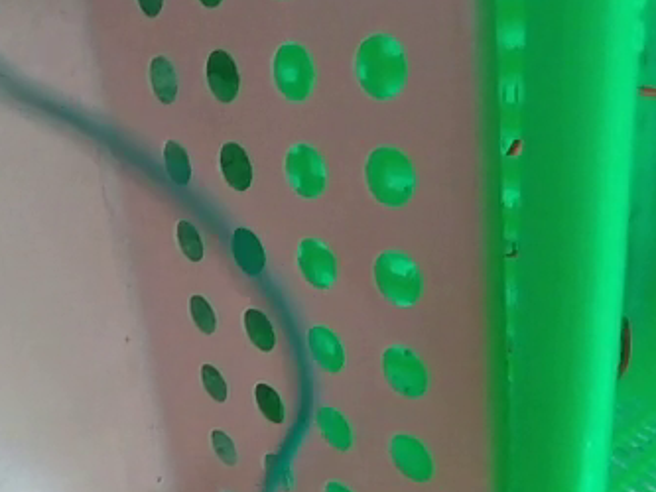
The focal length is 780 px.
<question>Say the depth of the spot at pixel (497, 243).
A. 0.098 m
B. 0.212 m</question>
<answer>A</answer>
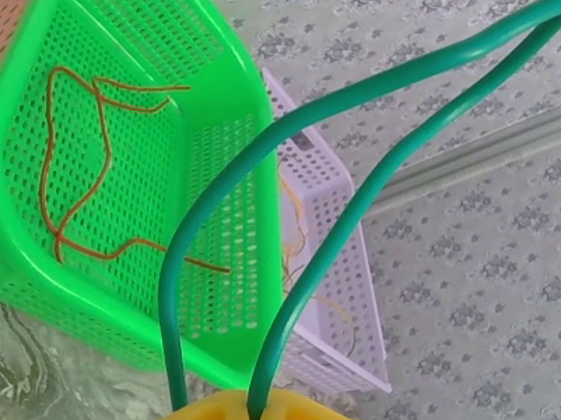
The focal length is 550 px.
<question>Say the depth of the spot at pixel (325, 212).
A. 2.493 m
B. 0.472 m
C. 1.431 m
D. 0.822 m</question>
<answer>D</answer>
